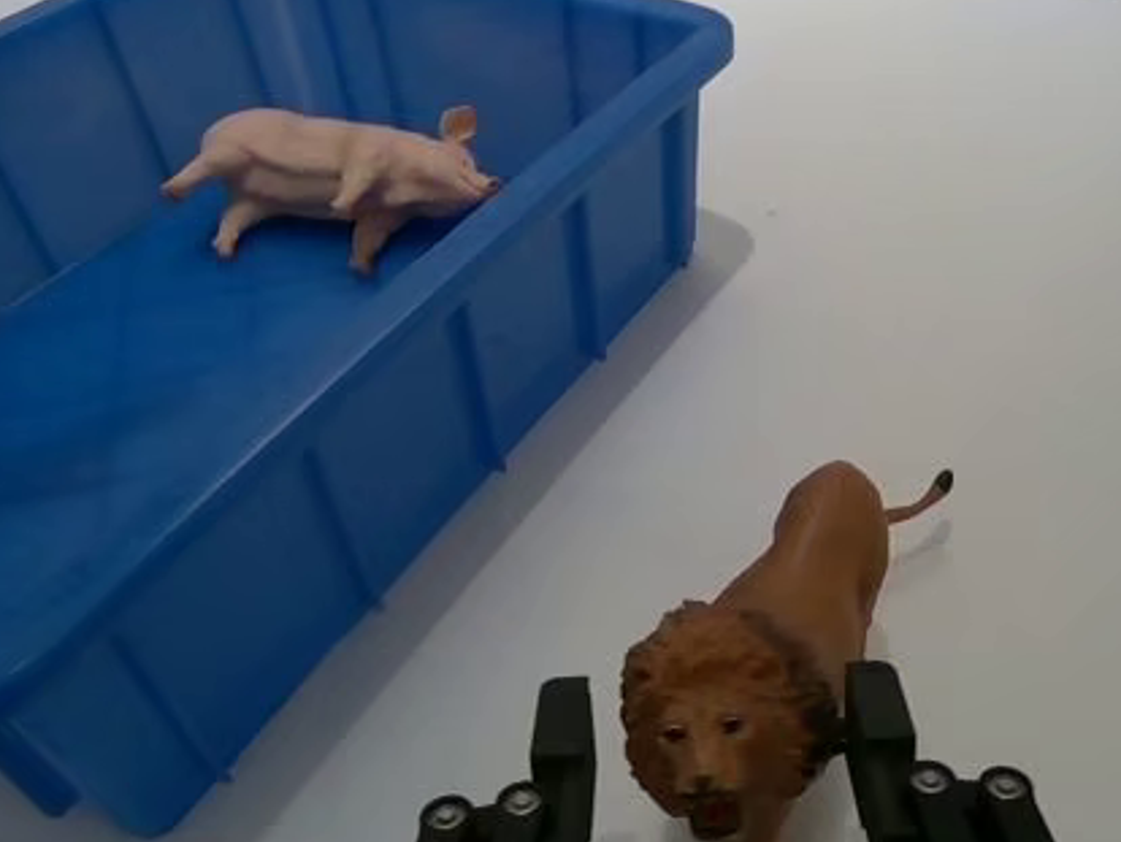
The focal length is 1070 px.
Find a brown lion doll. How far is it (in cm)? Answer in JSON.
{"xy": [789, 586], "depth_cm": 18.4}
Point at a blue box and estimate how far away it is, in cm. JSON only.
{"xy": [236, 599], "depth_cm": 19.4}
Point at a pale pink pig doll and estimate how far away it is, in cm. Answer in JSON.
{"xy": [342, 169], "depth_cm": 31.6}
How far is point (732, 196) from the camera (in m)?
0.351
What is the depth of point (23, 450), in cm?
27.2
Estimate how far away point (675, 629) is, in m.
0.168
